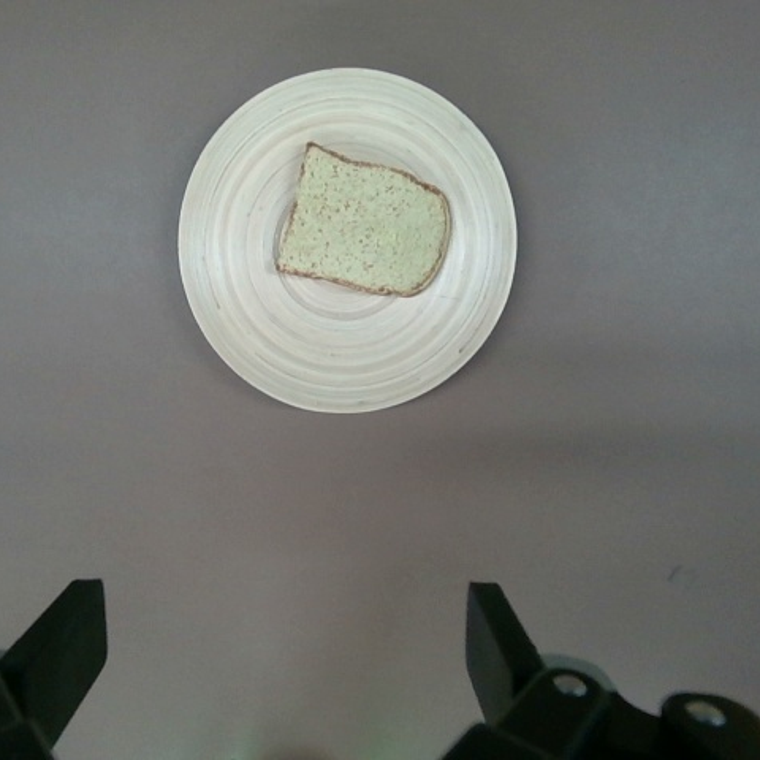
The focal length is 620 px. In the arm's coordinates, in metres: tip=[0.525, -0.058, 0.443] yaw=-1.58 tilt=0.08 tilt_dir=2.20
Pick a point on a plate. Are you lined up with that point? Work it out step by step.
Plate: pixel (325, 347)
Spot straight below the gripper: (342, 393)
Offset right in the image ≈ -0.015 m
Offset up in the image ≈ 0.043 m
Image right, in the arm's axes = (cos(yaw), sin(yaw)) = (cos(-1.58), sin(-1.58)) = (-0.009, -1.000)
Image up, in the arm's axes = (-sin(yaw), cos(yaw)) = (1.000, -0.009)
Move = offset right × image right + offset up × image up = -0.015 × (-0.009, -1.000) + 0.043 × (1.000, -0.009) = (0.043, 0.015) m
New position = tip + move = (0.525, -0.058) + (0.043, 0.015) = (0.568, -0.043) m
Length of the move = √(0.043² + 0.015²) = 0.046 m
Lined up (within 0.02 m)? 0.046 ≥ 0.02, so no
